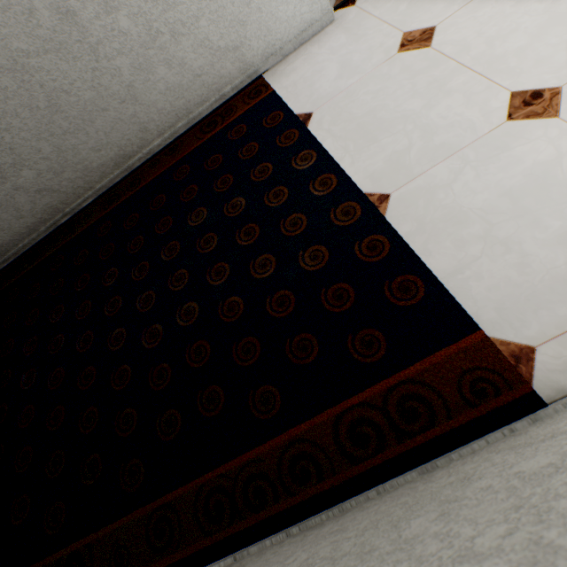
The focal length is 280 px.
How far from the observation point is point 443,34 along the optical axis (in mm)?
1455

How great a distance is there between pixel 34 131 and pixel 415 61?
7.20ft

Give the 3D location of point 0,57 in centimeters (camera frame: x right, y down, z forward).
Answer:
(-141, -113, 142)

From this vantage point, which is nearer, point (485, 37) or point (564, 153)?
point (564, 153)

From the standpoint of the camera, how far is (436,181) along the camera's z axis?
1170 millimetres

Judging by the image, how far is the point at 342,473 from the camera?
0.91 m

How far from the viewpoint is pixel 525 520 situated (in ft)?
1.15

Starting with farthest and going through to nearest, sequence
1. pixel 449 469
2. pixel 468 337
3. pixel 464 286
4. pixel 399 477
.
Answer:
pixel 464 286, pixel 468 337, pixel 399 477, pixel 449 469

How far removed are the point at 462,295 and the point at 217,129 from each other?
175 centimetres

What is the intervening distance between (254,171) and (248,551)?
5.35 ft

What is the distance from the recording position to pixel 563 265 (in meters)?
0.90

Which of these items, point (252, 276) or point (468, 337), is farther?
point (252, 276)

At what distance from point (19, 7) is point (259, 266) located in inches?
64.6

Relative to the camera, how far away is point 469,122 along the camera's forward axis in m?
1.21

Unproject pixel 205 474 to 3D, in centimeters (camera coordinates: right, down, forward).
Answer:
(-30, 72, 107)

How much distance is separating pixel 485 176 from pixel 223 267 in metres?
1.18

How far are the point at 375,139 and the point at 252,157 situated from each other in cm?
69

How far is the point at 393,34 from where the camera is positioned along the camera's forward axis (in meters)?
1.59

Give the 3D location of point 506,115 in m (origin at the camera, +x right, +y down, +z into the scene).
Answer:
(0.91, -0.69, 1.16)

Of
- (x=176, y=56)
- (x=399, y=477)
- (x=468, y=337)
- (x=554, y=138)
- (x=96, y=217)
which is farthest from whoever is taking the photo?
(x=96, y=217)

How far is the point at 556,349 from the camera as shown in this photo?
2.73ft

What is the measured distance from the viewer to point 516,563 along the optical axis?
29 cm

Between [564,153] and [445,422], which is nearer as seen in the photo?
[445,422]
